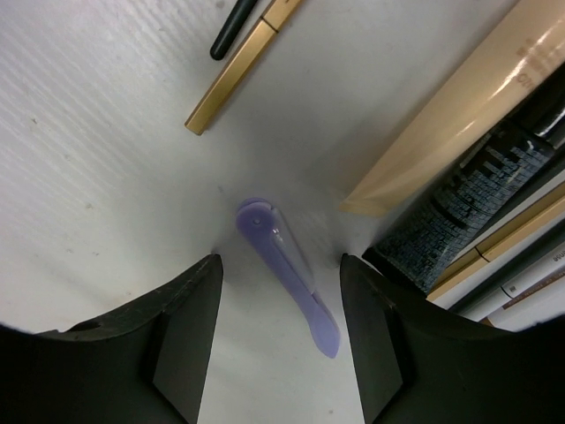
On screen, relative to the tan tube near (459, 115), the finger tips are lower.
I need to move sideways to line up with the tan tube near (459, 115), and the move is 2.0 inches right.
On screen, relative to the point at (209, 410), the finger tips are higher.
